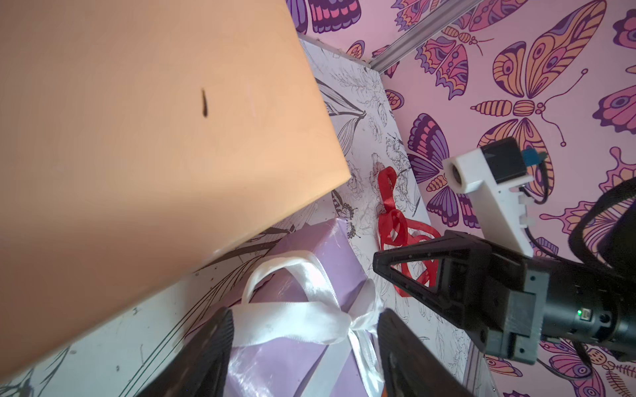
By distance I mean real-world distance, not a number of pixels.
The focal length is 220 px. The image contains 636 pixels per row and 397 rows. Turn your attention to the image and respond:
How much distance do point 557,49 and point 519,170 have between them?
47.6cm

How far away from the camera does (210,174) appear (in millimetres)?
83

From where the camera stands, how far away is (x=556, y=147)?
17.50 inches

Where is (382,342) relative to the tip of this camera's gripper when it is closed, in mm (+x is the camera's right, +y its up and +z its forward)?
(32, -9, 0)

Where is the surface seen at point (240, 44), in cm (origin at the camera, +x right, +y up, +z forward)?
(-3.1, 6.6, 10.4)

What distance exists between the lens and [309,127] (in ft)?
0.40

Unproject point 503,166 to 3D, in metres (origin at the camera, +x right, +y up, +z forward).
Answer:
(0.147, 0.020, 0.167)

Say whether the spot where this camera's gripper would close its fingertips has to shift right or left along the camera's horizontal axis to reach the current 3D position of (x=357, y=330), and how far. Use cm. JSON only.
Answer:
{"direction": "right", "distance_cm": 3.7}

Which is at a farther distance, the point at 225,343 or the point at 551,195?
the point at 551,195

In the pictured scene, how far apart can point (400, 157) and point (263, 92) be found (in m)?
0.52

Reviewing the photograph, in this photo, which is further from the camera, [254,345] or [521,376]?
[521,376]

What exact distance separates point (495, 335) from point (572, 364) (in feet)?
2.00

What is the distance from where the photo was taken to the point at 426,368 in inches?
2.60

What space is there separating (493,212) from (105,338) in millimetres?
283

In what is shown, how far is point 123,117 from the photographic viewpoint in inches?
2.77

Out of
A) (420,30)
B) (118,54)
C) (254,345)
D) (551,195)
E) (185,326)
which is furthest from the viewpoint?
(420,30)

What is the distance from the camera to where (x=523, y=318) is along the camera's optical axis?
0.490 feet

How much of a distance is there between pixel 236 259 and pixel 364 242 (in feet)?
0.72

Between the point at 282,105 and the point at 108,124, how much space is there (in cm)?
6.9

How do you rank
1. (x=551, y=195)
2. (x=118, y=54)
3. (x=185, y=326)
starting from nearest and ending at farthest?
1. (x=118, y=54)
2. (x=185, y=326)
3. (x=551, y=195)

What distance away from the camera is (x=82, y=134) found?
0.06m

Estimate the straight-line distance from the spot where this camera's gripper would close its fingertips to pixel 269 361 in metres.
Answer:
0.05

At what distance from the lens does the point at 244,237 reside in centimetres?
8.7

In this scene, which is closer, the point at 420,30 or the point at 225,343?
the point at 225,343

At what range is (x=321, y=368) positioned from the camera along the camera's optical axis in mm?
144

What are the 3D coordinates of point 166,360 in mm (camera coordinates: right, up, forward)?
(-100, -110, 158)

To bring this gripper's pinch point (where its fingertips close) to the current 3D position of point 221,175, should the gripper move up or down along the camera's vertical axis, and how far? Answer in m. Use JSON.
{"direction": "up", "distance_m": 0.057}
